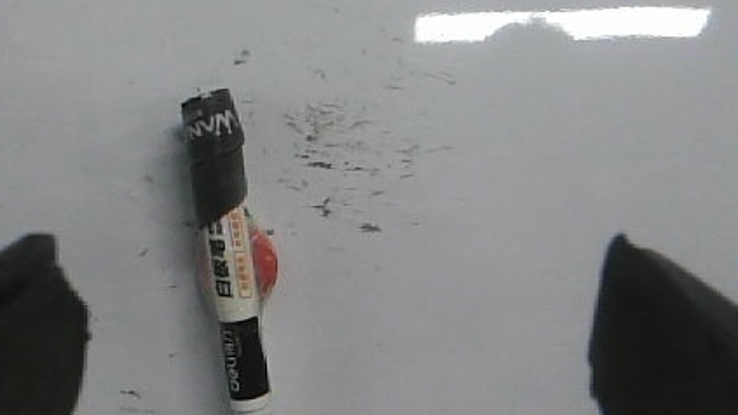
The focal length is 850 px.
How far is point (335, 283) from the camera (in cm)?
33.1
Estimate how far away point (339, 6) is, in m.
0.32
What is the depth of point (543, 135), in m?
0.33
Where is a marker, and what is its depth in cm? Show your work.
Pixel: (213, 129)
Edges: (203, 287), (259, 281)
Size in pixels = √((259 − 203)² + (287 − 281)²) = 56 px
True size ≈ 2.1 cm
Distance = focal length × true size ÷ size in pixels = 850 × 2.1 ÷ 56 = 31.9 cm
